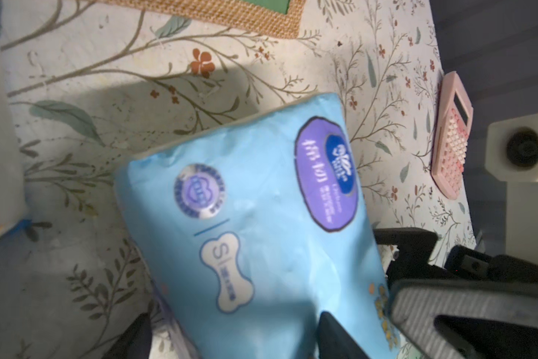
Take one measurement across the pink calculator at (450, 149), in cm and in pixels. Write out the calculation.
Real size ≈ 15.8 cm
Opposite edges: (444, 194), (460, 79)
Size in pixels = √((460 - 444)² + (194 - 79)²) = 116 px
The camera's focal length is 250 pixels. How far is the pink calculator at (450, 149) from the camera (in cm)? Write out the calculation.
Distance = focal length · real size / size in pixels = 250 · 15.8 / 116 = 34.1 cm
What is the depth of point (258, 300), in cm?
7.8
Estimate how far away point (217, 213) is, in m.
0.072
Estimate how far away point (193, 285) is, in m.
0.070
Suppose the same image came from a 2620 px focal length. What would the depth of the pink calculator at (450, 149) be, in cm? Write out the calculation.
Distance = focal length · real size / size in pixels = 2620 · 15.8 / 116 = 356.9 cm
